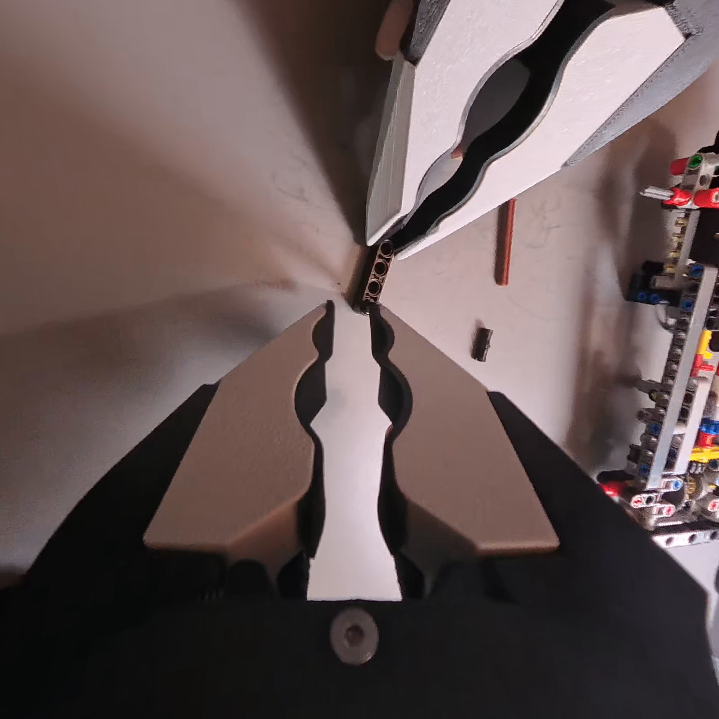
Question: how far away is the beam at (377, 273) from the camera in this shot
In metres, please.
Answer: 0.163 metres

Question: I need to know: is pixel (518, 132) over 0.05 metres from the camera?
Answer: yep

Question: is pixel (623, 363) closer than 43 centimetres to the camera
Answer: yep

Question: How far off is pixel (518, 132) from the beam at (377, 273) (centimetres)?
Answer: 6.7 centimetres

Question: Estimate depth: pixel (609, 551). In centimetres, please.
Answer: 6.4 centimetres

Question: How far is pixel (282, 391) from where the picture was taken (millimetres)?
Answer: 94 millimetres

